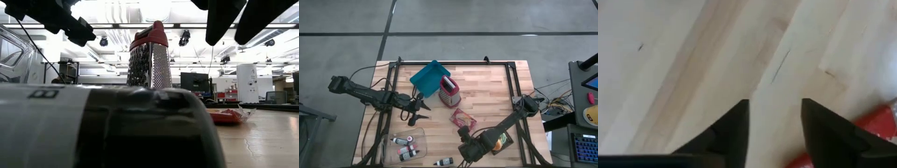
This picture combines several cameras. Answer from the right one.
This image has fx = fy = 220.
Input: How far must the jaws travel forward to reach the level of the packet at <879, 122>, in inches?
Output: 3.5
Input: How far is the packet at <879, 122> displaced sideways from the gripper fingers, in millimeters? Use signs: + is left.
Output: -110
